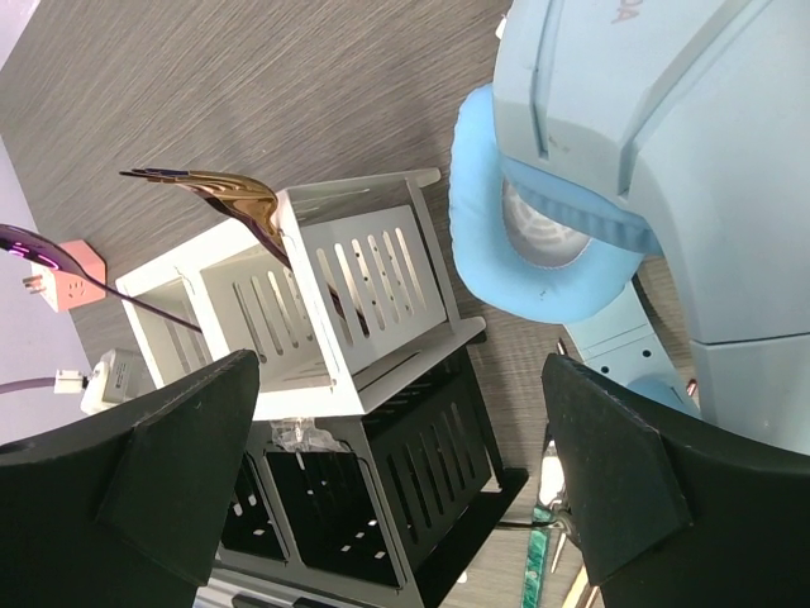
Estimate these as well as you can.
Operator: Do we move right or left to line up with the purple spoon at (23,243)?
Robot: Left.
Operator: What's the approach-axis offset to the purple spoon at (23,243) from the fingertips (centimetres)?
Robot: 12.4cm.
